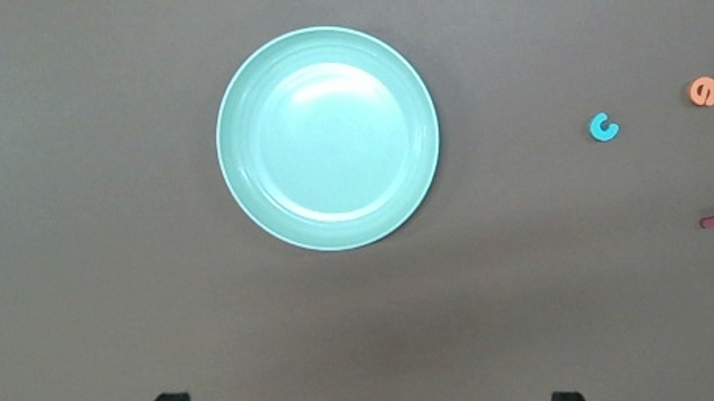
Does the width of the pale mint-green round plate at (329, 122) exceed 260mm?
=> No
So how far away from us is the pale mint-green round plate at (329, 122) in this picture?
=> 55cm
